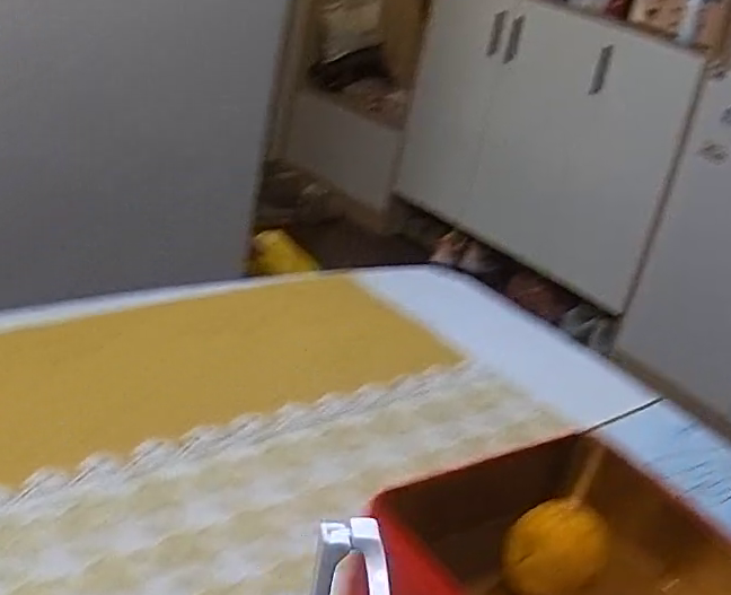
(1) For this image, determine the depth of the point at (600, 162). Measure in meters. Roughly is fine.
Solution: Approximately 2.38 meters
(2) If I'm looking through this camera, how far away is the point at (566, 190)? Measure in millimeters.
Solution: Approximately 2483 millimeters
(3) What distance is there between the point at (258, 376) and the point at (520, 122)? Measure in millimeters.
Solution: Approximately 2137 millimeters
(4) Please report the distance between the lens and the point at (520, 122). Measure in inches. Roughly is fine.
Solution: Approximately 101 inches
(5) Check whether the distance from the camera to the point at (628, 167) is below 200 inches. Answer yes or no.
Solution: Yes
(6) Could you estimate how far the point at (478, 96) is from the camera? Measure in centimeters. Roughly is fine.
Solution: Approximately 267 centimeters
